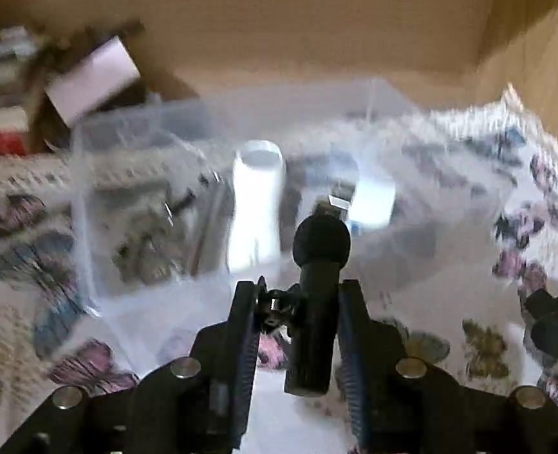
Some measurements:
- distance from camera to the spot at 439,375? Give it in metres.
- 0.078m.
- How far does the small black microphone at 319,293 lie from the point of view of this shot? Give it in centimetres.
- 11.7cm.
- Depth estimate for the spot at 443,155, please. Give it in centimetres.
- 27.5cm.
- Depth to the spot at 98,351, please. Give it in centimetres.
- 20.1cm.
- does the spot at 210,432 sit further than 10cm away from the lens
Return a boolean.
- False
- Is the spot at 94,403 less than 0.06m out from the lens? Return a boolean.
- False
